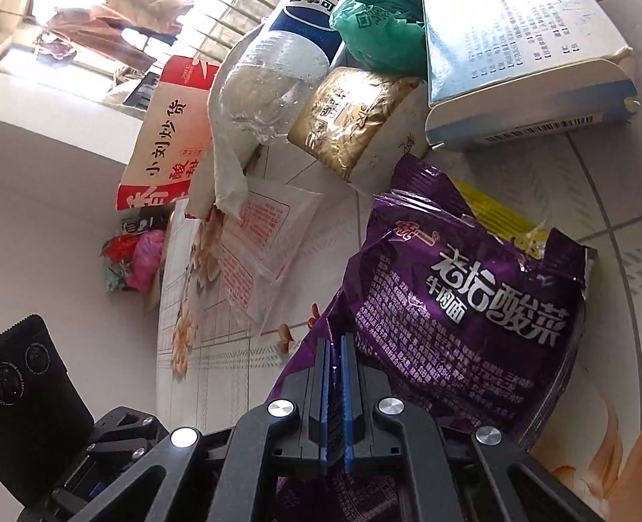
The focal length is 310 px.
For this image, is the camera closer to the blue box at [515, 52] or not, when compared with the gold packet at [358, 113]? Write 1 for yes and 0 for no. 1
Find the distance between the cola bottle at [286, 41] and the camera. Looks like 0.165 meters.
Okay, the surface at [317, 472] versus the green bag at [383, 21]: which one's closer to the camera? The surface at [317, 472] is closer to the camera.
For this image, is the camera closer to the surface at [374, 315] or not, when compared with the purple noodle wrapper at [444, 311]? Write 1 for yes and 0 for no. 0
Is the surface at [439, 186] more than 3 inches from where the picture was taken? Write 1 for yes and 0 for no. 1
